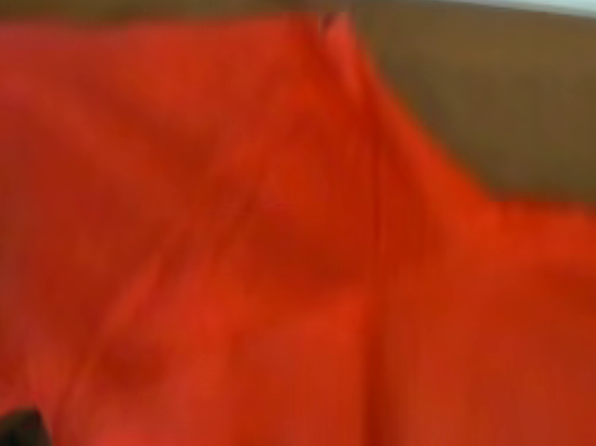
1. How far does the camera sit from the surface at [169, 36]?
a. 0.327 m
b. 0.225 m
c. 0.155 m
a. 0.327 m
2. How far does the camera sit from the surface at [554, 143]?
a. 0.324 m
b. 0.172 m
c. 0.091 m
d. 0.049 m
a. 0.324 m
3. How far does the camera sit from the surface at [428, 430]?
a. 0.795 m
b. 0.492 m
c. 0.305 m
c. 0.305 m
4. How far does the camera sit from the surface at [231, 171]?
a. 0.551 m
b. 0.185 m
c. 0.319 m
c. 0.319 m
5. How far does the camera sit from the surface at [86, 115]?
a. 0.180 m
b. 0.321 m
b. 0.321 m
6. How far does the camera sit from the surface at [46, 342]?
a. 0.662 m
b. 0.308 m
b. 0.308 m
